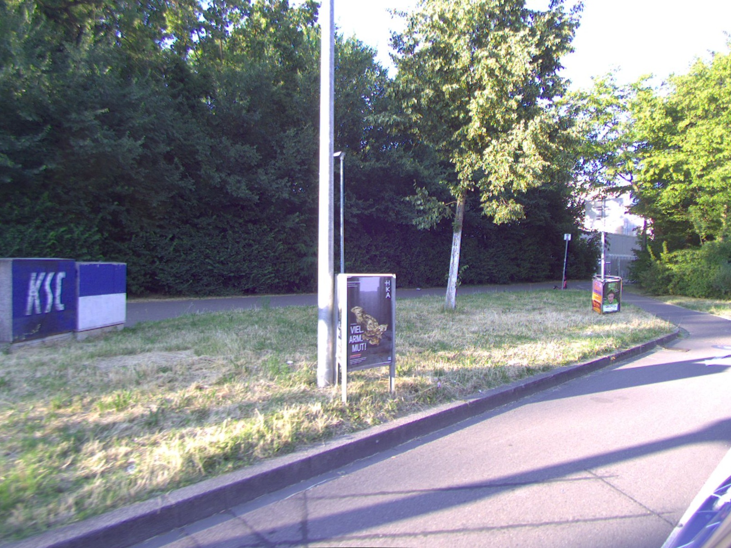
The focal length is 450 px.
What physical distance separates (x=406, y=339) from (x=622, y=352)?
3.69 metres

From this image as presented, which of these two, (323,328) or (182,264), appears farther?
(182,264)

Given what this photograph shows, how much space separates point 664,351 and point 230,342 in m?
7.63

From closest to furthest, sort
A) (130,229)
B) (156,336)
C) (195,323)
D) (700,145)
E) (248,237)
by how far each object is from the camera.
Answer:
(156,336), (195,323), (130,229), (248,237), (700,145)

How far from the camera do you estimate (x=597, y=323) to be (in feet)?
33.8

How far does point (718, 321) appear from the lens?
12.3 metres

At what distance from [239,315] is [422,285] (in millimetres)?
15100

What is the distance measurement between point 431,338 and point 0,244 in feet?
39.0

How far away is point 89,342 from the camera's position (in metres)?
6.73

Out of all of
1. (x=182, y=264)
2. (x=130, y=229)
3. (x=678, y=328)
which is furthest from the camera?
(x=182, y=264)

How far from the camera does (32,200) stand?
12.4 m

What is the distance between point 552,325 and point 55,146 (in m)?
13.5

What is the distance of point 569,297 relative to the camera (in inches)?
692

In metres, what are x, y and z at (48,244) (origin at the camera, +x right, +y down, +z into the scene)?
(-8.91, -0.81, 12.65)

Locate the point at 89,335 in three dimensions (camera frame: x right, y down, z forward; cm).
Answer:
(-457, 98, 747)

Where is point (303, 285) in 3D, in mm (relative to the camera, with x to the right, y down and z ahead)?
(-2624, 461, 19080)

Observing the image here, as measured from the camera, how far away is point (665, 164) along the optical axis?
20.7 metres

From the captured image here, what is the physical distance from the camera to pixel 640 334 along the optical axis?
8.88 meters

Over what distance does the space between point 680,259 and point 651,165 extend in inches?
209

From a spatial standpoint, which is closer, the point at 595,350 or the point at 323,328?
the point at 323,328

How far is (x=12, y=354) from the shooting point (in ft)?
19.8

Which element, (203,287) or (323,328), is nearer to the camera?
(323,328)

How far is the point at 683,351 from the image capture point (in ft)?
27.2
